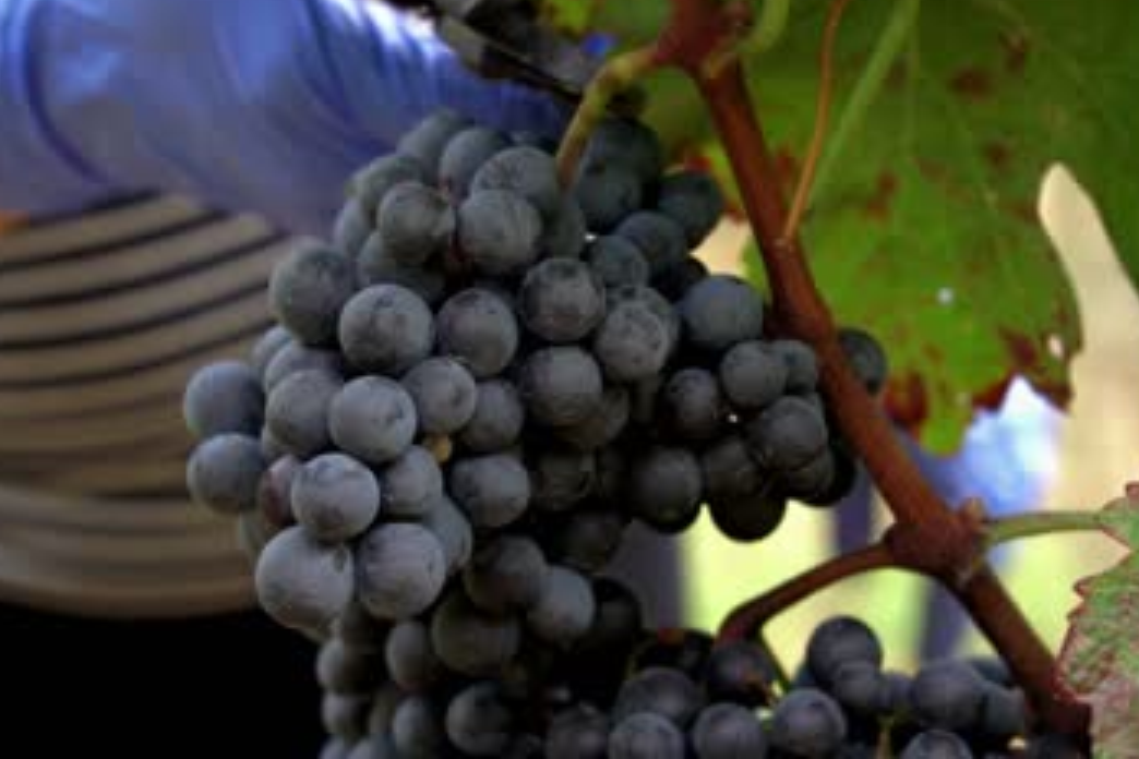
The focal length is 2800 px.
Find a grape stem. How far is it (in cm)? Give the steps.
Pixel: (800, 590)
Edge pixels: (718, 633), (888, 547)
Size in pixels = sqrt((888 - 718)^2 + (633 - 547)^2) = 191 px
Actual size: about 3.0 cm
Depth = focal length * actual size / size in pixels = 2800 * 3.0 / 191 = 44.0 cm
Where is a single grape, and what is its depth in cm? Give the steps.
Pixel: (312, 289)
Edge pixels: (306, 341), (315, 240)
Size in pixels = sqrt((315 - 306)^2 + (341 - 240)^2) = 101 px
Actual size: about 1.5 cm
Depth = focal length * actual size / size in pixels = 2800 * 1.5 / 101 = 41.6 cm
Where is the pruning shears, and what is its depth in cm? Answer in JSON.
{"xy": [450, 4], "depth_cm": 48.0}
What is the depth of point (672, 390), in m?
0.418
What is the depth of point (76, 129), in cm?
70.6
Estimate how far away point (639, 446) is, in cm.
42.5
